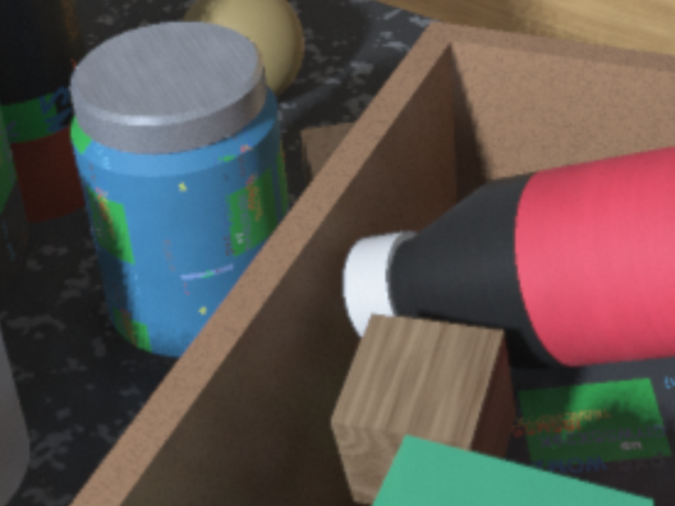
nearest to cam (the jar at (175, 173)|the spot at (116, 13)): The jar at (175, 173).
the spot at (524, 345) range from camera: 359 mm.
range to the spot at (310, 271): 389 mm.
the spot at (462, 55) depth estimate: 461 mm.
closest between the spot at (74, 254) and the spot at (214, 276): The spot at (214, 276).
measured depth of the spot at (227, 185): 483 mm.
